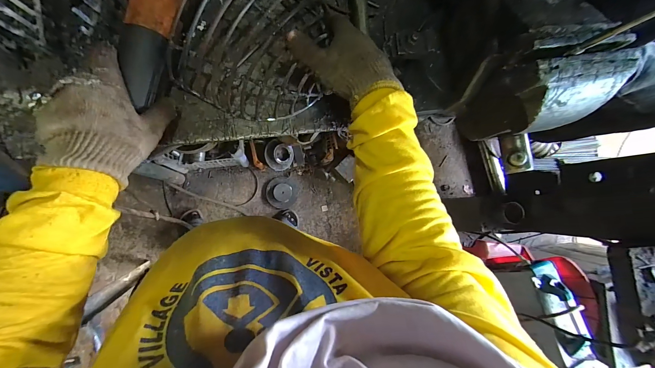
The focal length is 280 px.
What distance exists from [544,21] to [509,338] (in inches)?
12.02

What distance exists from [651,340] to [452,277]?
79.0 cm

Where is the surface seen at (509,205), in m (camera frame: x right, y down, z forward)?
(0.742, 0.088, 1.124)

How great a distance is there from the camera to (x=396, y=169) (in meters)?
0.302

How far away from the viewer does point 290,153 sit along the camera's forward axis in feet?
3.910

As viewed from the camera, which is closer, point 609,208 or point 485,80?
point 485,80

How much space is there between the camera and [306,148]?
1274mm

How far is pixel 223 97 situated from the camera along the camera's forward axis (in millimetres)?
415

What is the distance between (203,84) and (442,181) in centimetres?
130.1

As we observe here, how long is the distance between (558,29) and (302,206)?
1.120 m

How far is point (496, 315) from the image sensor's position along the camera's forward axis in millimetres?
243

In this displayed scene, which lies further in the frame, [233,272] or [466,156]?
[466,156]

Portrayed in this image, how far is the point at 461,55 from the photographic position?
0.384m

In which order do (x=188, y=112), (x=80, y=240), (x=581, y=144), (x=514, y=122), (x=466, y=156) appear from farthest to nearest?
(x=466, y=156) > (x=581, y=144) > (x=188, y=112) > (x=514, y=122) > (x=80, y=240)

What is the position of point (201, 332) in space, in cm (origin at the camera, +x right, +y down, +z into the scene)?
(-8.9, 10.5, 19.5)

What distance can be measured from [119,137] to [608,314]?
1462mm

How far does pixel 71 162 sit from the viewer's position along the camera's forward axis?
252 millimetres

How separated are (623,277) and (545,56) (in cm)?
75.1

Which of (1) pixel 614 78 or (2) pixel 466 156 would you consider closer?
(1) pixel 614 78

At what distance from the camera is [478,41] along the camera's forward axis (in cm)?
35.0

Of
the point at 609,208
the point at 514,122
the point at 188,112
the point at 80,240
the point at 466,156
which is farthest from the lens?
the point at 466,156

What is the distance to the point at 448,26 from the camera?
40.0 centimetres

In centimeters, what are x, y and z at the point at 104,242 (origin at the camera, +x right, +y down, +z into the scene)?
(-22.6, 5.9, 27.9)
